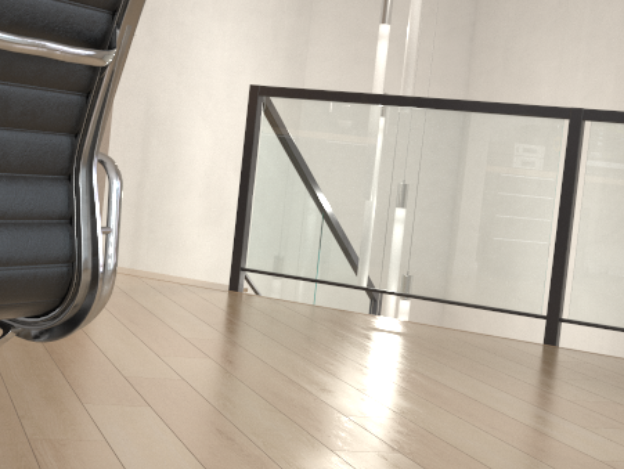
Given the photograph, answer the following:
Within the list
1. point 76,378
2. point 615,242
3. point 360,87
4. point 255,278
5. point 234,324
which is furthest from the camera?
point 360,87

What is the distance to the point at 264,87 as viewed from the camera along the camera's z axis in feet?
19.2

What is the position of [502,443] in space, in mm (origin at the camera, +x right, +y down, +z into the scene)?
(490, 539, 3249)

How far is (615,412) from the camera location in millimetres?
3882

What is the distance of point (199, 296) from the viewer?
18.3 feet

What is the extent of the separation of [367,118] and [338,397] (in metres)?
2.30

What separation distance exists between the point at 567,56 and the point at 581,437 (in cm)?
459

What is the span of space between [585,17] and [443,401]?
436 cm

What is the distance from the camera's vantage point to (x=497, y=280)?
17.7ft

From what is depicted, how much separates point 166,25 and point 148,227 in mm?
1147

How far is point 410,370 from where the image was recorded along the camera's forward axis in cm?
424

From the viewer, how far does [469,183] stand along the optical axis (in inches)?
215

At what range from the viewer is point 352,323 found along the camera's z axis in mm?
5277

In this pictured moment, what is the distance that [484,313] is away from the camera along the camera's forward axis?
839 centimetres

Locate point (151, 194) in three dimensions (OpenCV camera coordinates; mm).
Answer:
(-911, -228, 6917)

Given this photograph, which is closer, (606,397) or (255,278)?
(606,397)

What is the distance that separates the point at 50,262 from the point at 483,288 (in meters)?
3.98

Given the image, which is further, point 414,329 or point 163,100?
point 163,100

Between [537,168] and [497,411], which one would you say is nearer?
[497,411]

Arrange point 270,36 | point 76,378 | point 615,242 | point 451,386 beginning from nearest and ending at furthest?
point 76,378 < point 451,386 < point 615,242 < point 270,36

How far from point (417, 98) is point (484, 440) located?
254 centimetres

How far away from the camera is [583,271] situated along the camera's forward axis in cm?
525

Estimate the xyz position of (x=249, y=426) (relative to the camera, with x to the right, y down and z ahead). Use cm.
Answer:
(-16, 48, 308)
